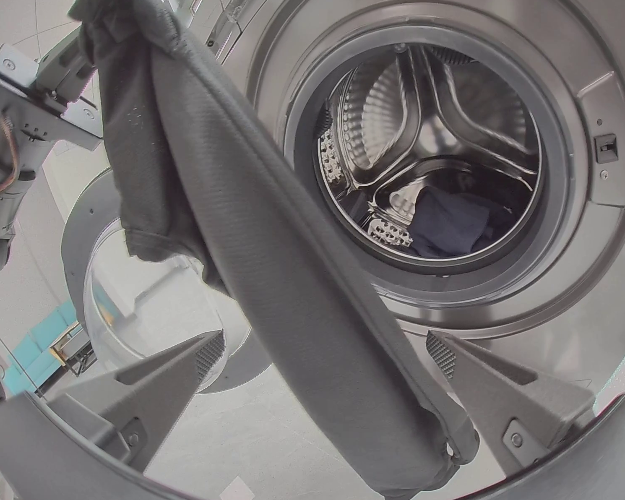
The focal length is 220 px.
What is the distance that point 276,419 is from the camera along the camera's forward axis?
0.51 m

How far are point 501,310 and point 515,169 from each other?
0.30 meters

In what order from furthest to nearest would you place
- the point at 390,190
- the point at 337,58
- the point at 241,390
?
the point at 241,390, the point at 390,190, the point at 337,58

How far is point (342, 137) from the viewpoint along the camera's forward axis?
0.50 metres

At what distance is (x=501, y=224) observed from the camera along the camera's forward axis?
0.930 ft

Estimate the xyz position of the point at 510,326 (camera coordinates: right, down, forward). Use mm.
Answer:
(243, 103, 207)

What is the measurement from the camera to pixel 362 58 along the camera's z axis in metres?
0.15

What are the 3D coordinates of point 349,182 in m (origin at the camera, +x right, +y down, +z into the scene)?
(0.102, -0.184, 0.574)

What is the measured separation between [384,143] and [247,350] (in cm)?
50.8

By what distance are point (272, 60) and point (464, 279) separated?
35.9cm

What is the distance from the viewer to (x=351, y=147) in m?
0.51

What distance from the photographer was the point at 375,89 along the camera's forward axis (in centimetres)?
38.8

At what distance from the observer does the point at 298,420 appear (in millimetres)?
479

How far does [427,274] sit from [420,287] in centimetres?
4.3

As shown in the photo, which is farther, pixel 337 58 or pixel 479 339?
pixel 479 339

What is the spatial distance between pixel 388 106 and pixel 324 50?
1.012 ft

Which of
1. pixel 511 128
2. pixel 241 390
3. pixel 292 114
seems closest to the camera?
pixel 292 114

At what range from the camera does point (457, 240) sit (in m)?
0.30

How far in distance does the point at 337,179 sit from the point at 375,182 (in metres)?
0.10

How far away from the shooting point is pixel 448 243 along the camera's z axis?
0.31 meters

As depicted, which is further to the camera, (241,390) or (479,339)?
(241,390)

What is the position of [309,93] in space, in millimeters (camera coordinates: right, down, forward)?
(-4, -160, 190)

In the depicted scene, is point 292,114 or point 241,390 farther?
point 241,390
